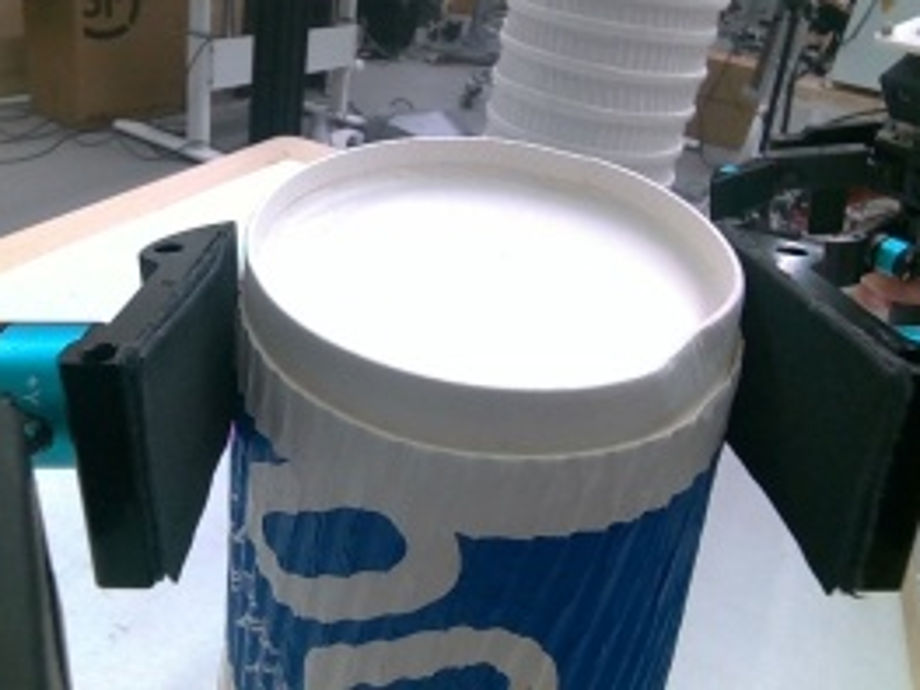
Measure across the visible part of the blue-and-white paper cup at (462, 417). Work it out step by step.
Actual size: about 5.4 cm
Endpoints: (248, 410), (723, 426)
Size in the image = sqrt((723 - 248)^2 + (426 - 410)^2) = 475 px
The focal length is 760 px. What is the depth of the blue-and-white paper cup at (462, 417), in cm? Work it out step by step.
Distance from the camera = focal length * actual size / size in the image = 760 * 5.4 / 475 = 8.6 cm
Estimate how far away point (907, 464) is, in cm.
7.1
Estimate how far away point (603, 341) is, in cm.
8.3
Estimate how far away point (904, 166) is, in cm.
36.5
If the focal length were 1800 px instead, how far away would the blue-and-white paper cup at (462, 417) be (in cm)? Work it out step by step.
Distance from the camera = focal length * actual size / size in the image = 1800 * 5.4 / 475 = 20.5 cm
